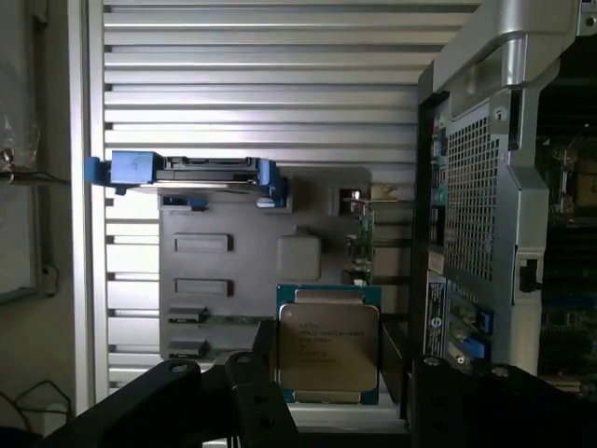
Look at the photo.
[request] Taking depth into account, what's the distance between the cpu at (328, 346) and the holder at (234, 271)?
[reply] Approximately 249 millimetres
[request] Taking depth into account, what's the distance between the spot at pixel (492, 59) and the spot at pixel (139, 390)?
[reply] Approximately 264 millimetres
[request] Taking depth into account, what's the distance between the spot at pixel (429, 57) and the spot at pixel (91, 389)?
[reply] Approximately 503 millimetres
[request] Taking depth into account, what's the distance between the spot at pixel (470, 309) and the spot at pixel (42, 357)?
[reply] Approximately 1473 millimetres
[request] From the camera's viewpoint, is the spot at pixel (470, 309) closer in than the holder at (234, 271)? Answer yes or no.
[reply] Yes
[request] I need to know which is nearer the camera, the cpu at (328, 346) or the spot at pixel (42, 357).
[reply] The cpu at (328, 346)
